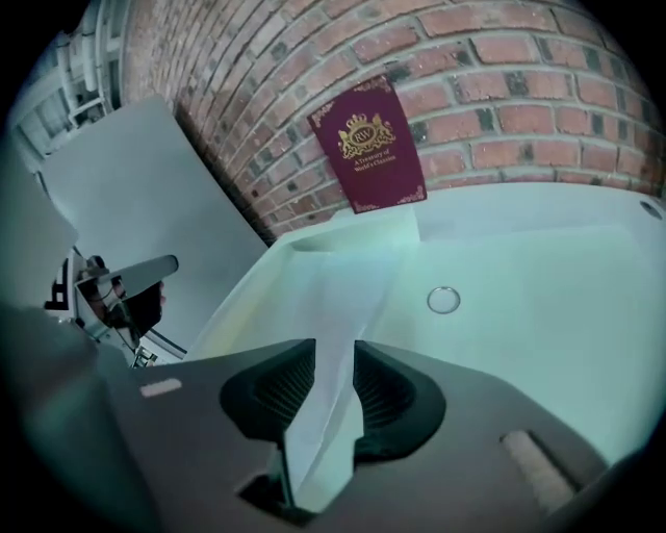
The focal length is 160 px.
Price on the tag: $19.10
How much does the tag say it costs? The tag says it costs $19.10.
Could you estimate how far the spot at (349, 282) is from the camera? 7.5 inches
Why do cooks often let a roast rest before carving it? Resting lets the juices settle back into the meat, so less runs out when it is cut.
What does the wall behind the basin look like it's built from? Reddish bricks with pale mortar
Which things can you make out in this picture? There is a dark red book or booklet with gold decoration, a brick wall, a white basin, a black-tipped gripper, and some equipment on the left.
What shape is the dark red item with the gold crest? Rectangular
